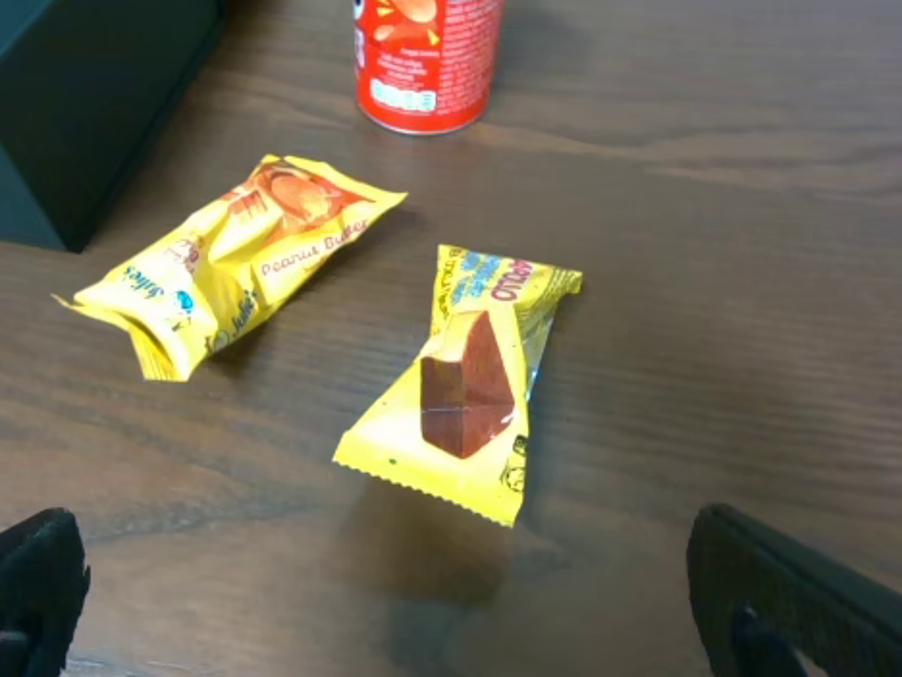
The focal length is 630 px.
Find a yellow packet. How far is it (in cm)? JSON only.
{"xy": [209, 282], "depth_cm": 20.9}
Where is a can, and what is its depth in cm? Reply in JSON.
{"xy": [426, 22], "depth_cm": 25.1}
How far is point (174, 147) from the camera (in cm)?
29.5
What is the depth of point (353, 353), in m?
0.23
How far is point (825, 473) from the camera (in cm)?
20.7
